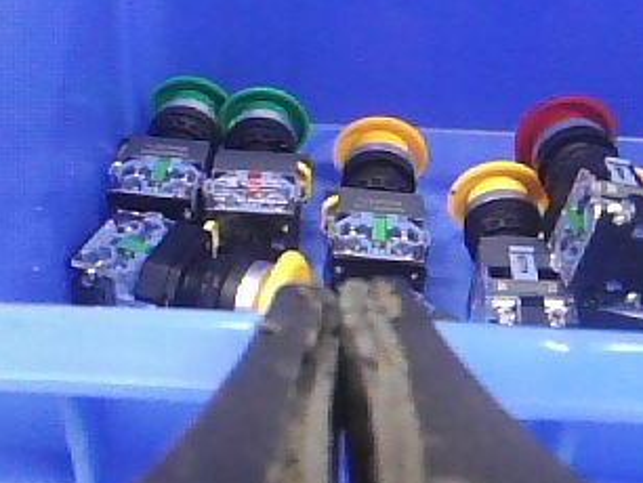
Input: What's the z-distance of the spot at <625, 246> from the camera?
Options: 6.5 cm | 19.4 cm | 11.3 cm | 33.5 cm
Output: 33.5 cm
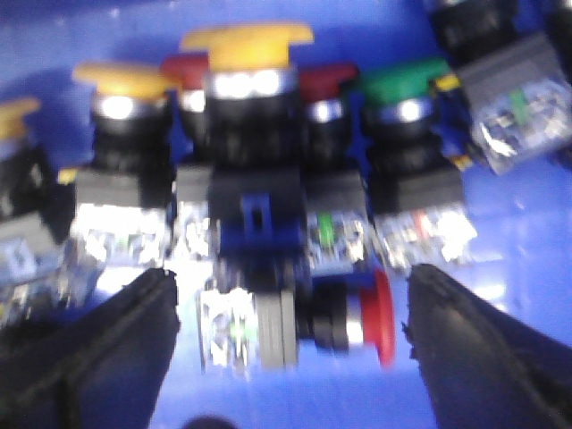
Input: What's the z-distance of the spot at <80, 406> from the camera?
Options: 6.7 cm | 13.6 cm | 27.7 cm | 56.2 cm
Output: 6.7 cm
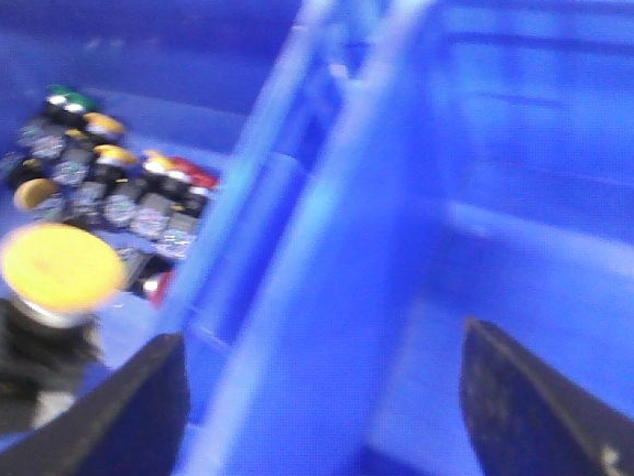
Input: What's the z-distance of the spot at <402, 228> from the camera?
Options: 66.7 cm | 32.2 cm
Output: 32.2 cm
